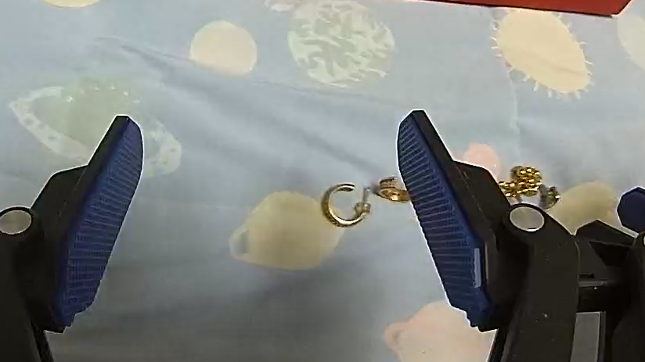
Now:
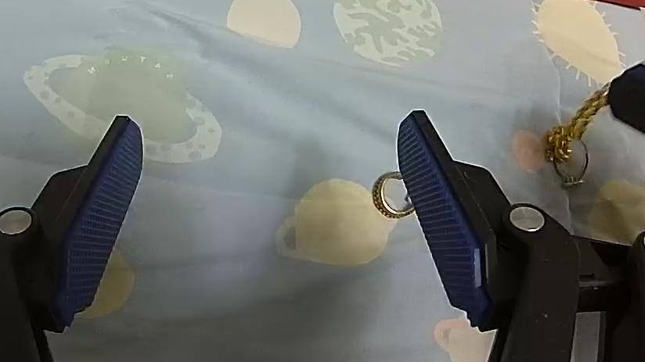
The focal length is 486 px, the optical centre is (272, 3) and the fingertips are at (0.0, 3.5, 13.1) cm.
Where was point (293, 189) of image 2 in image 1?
[247, 200]
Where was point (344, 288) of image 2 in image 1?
[297, 291]
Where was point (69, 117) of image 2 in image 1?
[50, 140]
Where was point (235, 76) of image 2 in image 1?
[194, 101]
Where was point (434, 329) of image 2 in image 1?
[385, 332]
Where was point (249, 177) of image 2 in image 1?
[206, 190]
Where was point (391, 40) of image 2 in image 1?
[343, 63]
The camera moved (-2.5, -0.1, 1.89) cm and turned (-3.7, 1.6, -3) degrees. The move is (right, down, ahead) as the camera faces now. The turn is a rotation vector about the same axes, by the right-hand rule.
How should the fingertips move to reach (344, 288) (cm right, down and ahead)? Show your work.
Match in image 1: (297, 291)
Lens distortion: too large to triangulate
Depth ≈ 13.7 cm
Right of the camera ≈ 2.3 cm
Down from the camera ≈ 9.2 cm
From the fingertips = (right, down, depth) - fingertips = (2.3, 9.2, 13.7) - (0.0, 3.5, 13.1) = (2.3, 5.7, 0.6) cm
Between the fingers? no
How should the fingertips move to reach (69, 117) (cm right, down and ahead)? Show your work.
Match in image 1: (50, 140)
Lens distortion: too large to triangulate
Depth ≈ 15.4 cm
Right of the camera ≈ -7.0 cm
Down from the camera ≈ 3.9 cm
From the fingertips = (right, down, depth) - fingertips = (-7.0, 3.9, 15.4) - (0.0, 3.5, 13.1) = (-7.0, 0.4, 2.3) cm
Between the fingers? no
